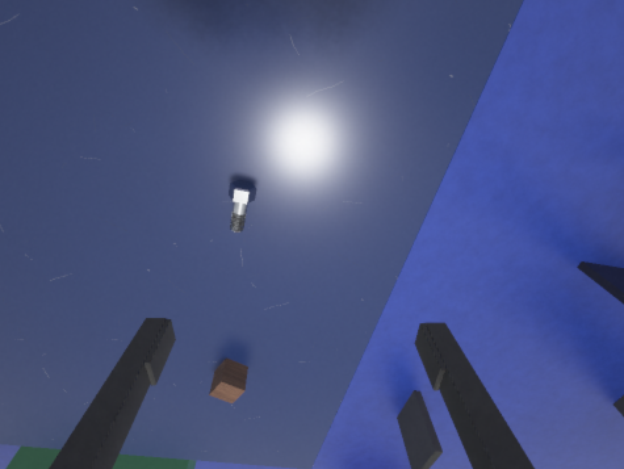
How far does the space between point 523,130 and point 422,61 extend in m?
1.008

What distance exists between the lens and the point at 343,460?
2.248 m

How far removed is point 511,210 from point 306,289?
1129mm

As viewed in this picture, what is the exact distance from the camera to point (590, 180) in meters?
1.183

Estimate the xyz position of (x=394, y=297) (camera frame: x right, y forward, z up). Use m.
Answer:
(0.367, 1.446, -0.275)

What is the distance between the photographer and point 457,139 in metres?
0.322

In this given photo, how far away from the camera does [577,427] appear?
6.995 ft

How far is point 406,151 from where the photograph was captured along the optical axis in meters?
0.325

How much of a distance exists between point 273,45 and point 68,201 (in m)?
0.281

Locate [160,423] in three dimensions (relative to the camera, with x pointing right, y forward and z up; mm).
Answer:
(-280, 577, -345)

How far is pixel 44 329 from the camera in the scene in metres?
0.433

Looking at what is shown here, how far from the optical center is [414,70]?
0.283 metres

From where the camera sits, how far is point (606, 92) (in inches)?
39.96
